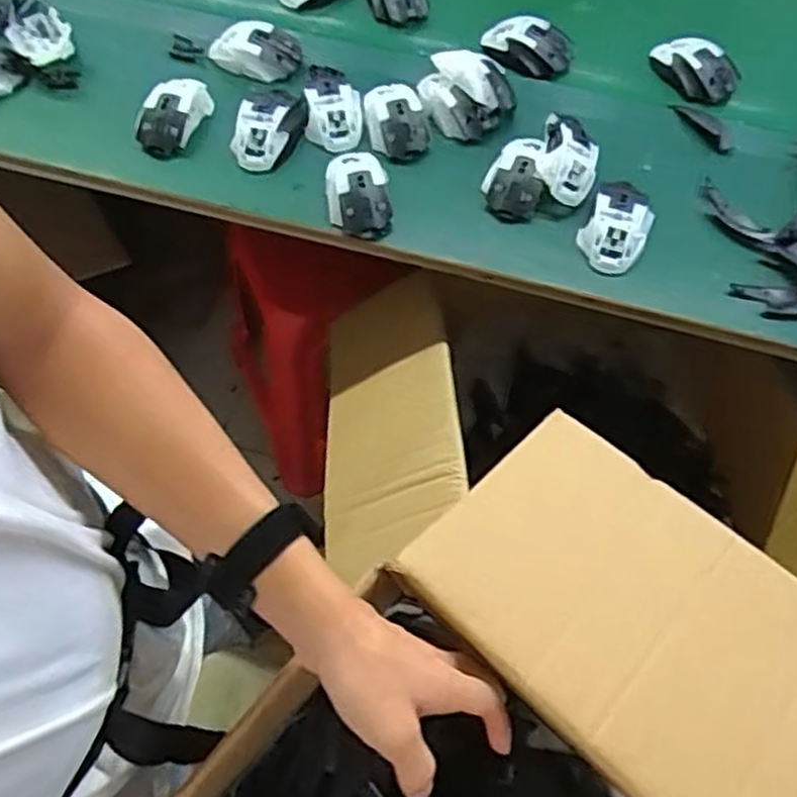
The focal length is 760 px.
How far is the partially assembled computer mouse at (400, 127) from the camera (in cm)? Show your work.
Edges: (396, 82), (396, 162)
Actual size: about 9.2 cm
Size in the image = 162 - 82 = 80 px
Distance = focal length * actual size / size in the image = 760 * 9.2 / 80 = 87.4 cm
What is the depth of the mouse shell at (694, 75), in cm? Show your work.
Edges: (652, 70), (738, 70)
Actual size: about 10.7 cm
Size in the image = 738 - 652 = 86 px
Distance = focal length * actual size / size in the image = 760 * 10.7 / 86 = 94.6 cm
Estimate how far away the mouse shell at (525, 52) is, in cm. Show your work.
Edges: (484, 31), (568, 70)
Actual size: about 11.6 cm
Size in the image = sqrt((568 - 484)^2 + (70 - 31)^2) = 93 px
Distance = focal length * actual size / size in the image = 760 * 11.6 / 93 = 94.8 cm
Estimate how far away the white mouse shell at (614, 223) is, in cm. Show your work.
Edges: (635, 188), (596, 272)
Actual size: about 9.9 cm
Size in the image = sqrt((635 - 596)^2 + (272 - 188)^2) = 93 px
Distance = focal length * actual size / size in the image = 760 * 9.9 / 93 = 80.9 cm
